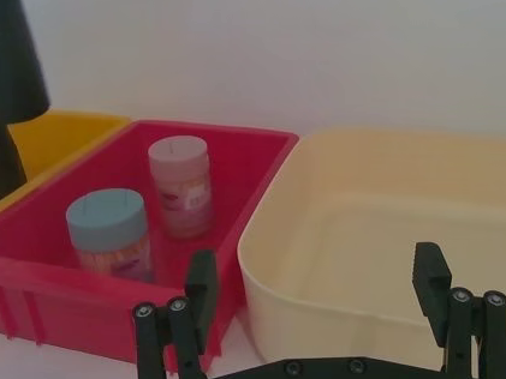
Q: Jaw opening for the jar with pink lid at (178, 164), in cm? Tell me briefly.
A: About 4.3 centimetres, judging by the image.
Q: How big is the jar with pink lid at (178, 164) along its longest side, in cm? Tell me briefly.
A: Roughly 9.1 centimetres.
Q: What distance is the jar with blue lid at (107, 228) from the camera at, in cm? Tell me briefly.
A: Looks like 30.0 centimetres.
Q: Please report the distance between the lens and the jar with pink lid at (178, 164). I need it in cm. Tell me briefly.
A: Around 38.6 centimetres.
